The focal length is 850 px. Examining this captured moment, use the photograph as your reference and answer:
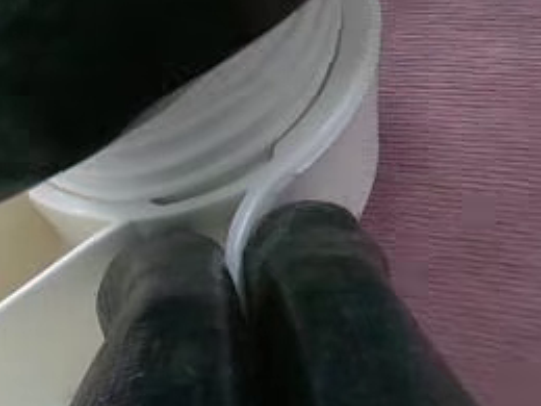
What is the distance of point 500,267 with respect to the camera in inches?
5.93

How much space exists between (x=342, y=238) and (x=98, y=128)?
31mm

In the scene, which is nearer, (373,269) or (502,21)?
(373,269)

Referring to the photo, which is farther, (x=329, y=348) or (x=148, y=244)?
(x=148, y=244)

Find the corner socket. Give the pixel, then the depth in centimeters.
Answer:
(319, 123), 10.2 centimeters

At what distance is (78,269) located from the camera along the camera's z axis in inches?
4.03

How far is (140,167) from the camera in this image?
0.319ft

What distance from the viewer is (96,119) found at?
0.064m

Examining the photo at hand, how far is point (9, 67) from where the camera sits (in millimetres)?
59

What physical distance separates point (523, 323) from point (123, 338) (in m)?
0.093

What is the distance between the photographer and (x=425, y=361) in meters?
0.068

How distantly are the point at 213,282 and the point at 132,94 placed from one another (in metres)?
0.023

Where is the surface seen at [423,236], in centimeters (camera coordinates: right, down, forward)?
(2.7, 0.6, 15.6)

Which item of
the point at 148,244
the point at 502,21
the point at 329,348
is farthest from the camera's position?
the point at 502,21

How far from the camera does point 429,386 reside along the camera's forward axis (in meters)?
0.065

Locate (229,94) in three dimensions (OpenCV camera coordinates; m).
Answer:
(-0.005, -0.012, 0.094)

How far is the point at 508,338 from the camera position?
5.70 inches
